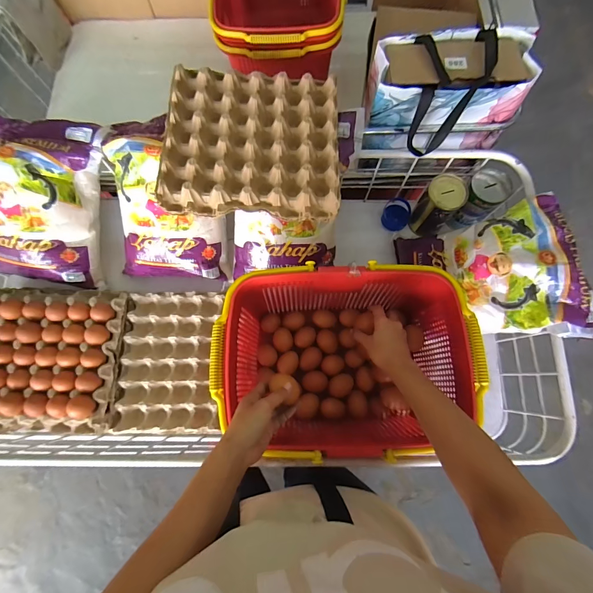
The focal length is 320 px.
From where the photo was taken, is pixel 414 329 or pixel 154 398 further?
pixel 154 398

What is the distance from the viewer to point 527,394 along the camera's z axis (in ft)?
2.155

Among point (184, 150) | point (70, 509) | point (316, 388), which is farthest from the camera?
point (70, 509)

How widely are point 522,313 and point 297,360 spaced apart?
44.5 cm

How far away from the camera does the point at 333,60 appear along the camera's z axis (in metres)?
0.956

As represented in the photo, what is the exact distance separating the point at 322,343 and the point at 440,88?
55.4cm

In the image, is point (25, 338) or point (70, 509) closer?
point (25, 338)

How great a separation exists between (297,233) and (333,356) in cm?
27.3

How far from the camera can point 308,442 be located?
0.618m

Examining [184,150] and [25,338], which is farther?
[25,338]

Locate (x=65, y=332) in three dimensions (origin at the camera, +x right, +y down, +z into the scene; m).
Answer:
(-0.493, 0.078, 0.682)

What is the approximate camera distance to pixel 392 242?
800mm

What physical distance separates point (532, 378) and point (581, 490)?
3.585 ft

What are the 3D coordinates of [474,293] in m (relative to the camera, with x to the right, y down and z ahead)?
(0.344, -0.007, 0.619)

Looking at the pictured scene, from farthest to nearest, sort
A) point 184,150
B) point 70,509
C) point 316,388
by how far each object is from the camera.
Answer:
point 70,509
point 316,388
point 184,150

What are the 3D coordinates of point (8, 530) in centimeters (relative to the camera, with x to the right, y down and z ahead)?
(-109.4, 89.0, 121.5)

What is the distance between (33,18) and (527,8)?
212.3 cm

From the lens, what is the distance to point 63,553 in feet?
3.756

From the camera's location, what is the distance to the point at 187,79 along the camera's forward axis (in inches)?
24.48

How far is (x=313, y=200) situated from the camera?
1.841ft

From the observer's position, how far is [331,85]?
0.622 m

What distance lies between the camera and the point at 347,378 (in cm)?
68.0

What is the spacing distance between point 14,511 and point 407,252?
171.0 cm
